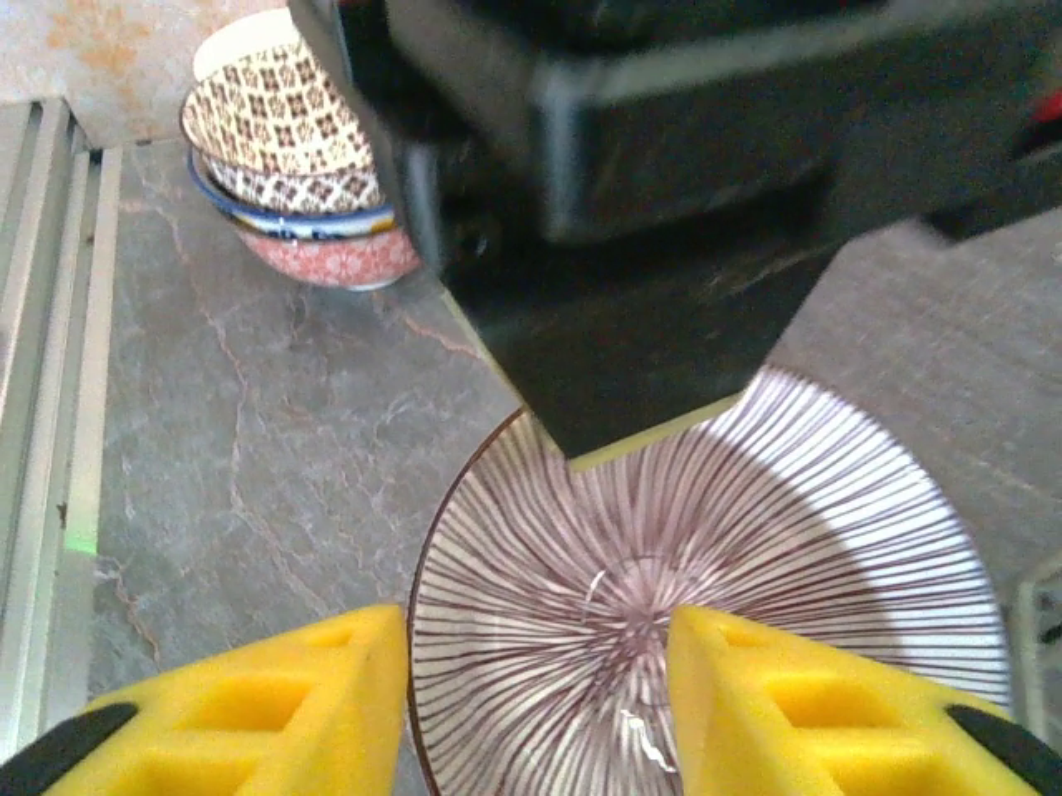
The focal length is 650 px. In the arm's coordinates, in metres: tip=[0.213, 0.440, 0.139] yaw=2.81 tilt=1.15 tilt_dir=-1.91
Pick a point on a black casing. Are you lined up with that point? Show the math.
Black casing: pixel (664, 214)
Where the gripper would land if lowered straight down: (540, 636)
Error right in the picture ≈ 0.008 m
Error up in the picture ≈ 0.004 m
Picture right, in the arm's axes = (cos(yaw), sin(yaw)) = (cos(2.81), sin(2.81)) = (-0.946, 0.326)
Picture up, in the arm's axes = (-sin(yaw), cos(yaw)) = (-0.326, -0.946)
Move = error right × picture right + error up × picture up = 0.008 × (-0.946, 0.326) + 0.004 × (-0.326, -0.946) = (-0.009, -0.001) m
Goal = tip + move = (0.213, 0.440) + (-0.009, -0.001) = (0.204, 0.439) m
Length of the move = √((-0.009)² + (-0.001)²) = 0.009 m
Lined up (within 0.02 m)? 0.009 < 0.02, so yes
